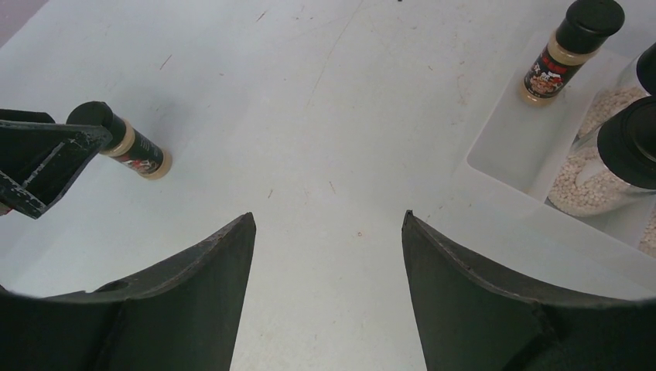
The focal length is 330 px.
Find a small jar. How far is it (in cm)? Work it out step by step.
Pixel: (606, 175)
Opposite edges: (591, 132), (637, 200)
Span in the image = √((637 - 591)² + (200 - 132)²) = 82 px
Actual span ≈ 6.1 cm
Depth = focal length · actual span / span in the image = 330 · 6.1 / 82 = 24.5 cm
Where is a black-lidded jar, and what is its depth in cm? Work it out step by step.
Pixel: (131, 148)
Opposite edges: (76, 108), (163, 175)
Span in the image = √((163 - 76)² + (175 - 108)²) = 110 px
Actual span ≈ 10.7 cm
Depth = focal length · actual span / span in the image = 330 · 10.7 / 110 = 32.1 cm
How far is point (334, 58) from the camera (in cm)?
40.9
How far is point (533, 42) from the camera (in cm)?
38.6
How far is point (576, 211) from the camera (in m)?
0.306
